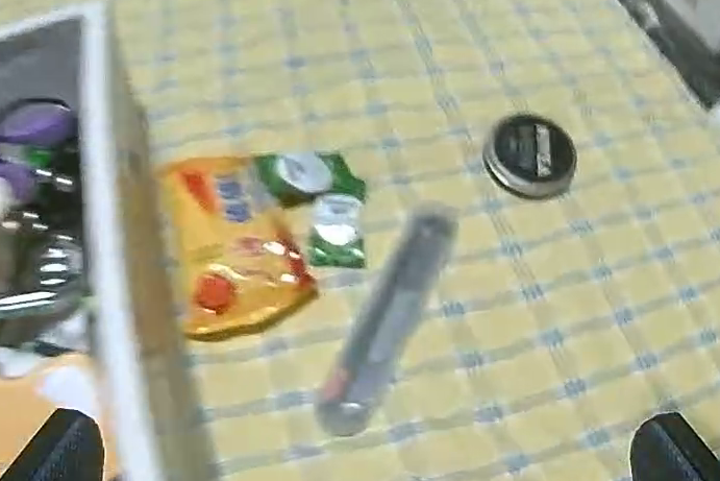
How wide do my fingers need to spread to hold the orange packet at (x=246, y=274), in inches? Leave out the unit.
2.4
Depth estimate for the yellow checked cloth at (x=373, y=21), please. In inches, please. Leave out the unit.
18.0
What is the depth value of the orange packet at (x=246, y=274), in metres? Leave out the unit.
0.317
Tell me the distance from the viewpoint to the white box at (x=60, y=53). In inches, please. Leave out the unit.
12.4
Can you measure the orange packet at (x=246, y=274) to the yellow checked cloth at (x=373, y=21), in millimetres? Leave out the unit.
233
